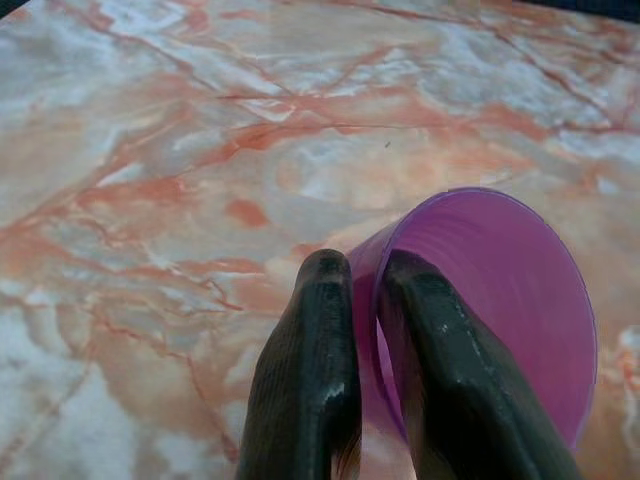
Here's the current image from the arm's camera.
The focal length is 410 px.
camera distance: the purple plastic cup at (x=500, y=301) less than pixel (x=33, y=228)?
Yes
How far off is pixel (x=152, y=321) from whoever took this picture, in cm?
About 19.3 centimetres from the camera.
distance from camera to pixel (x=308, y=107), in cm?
Its depth is about 33.4 centimetres.
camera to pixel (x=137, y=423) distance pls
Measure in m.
It's 0.163 metres away.
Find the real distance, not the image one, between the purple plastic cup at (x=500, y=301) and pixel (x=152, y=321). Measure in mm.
Roughly 152 millimetres.
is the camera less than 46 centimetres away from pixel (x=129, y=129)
Yes
